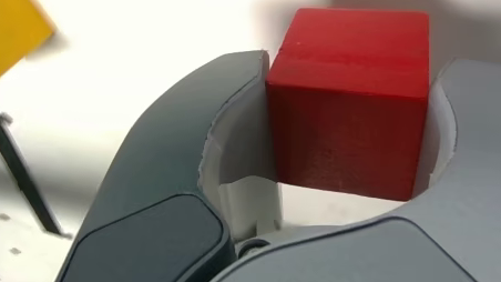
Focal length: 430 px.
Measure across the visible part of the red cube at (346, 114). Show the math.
Physical span ≈ 5.3 cm
Opposite edges: (343, 191), (352, 10)
Apparent span = √((352 − 343)² + (191 − 10)²) = 181 px
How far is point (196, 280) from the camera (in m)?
0.064
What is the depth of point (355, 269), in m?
0.056
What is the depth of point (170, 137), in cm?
8.8
